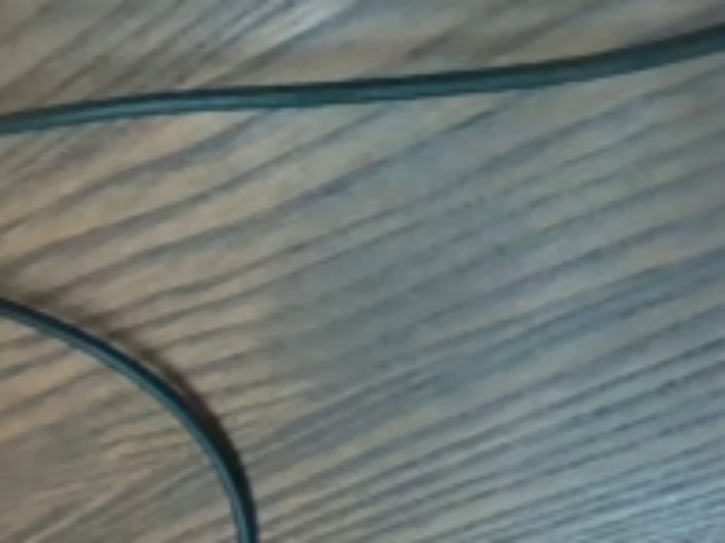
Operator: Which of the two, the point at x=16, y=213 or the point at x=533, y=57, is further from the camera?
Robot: the point at x=16, y=213
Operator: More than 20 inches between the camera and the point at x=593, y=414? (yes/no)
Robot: no
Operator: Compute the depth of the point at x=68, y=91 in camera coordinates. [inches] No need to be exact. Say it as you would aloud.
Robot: ten inches
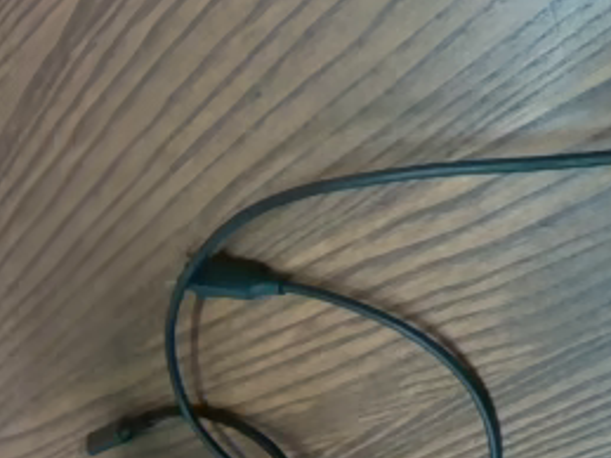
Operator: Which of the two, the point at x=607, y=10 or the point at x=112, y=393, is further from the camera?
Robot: the point at x=112, y=393
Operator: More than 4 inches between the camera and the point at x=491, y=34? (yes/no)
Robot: yes
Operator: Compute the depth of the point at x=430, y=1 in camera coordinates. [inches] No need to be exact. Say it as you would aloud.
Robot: nine inches
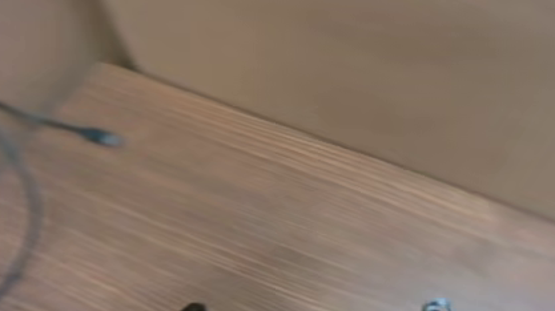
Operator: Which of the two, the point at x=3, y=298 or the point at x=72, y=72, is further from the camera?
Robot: the point at x=72, y=72
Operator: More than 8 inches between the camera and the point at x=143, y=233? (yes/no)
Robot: yes
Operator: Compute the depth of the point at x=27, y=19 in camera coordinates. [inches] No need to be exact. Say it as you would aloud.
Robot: nineteen inches
